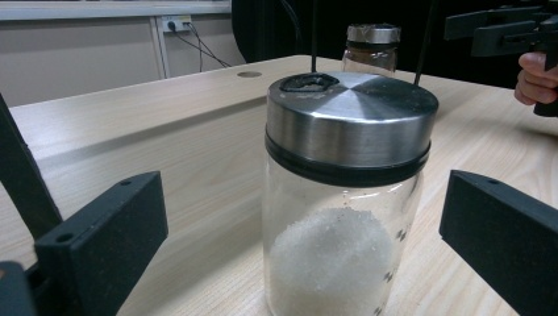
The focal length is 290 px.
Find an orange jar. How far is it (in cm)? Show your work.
Location: (373, 45)
Edge pixels: (346, 45), (396, 51)
Size in pixels = sqrt((396 - 346)^2 + (51 - 45)^2) = 50 px
Physical size: about 5.5 cm
Depth = focal length * physical size / size in pixels = 290 * 5.5 / 50 = 31.9 cm
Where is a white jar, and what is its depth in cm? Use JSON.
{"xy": [345, 198], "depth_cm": 8.9}
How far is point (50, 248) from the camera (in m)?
0.051
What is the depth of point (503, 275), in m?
0.073
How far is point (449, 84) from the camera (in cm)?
55.2
